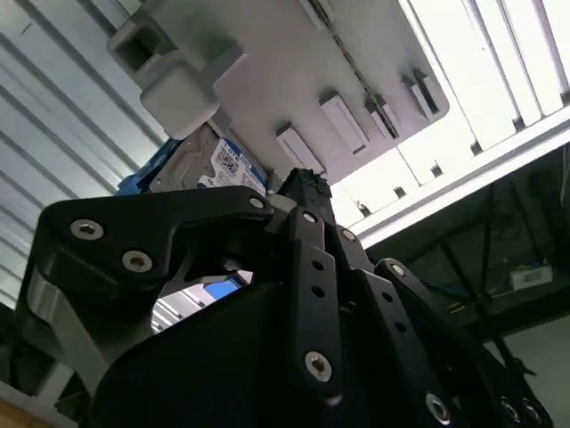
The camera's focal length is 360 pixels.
What's the z-distance of the disk from the camera in m? -> ~0.25 meters
depth from camera for the spot at (x=150, y=231)
I need it in m. -> ~0.08 meters
